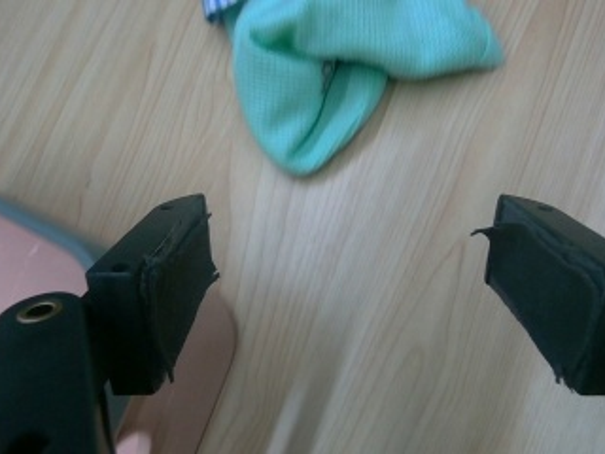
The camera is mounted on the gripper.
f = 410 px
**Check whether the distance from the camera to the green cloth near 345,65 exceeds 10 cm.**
yep

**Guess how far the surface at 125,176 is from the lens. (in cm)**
26.2 cm

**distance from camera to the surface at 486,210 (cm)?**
17.4 cm

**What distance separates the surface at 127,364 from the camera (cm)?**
7.6 cm

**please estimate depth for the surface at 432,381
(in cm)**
16.7 cm

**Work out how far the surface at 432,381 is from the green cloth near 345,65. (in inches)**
6.0 in

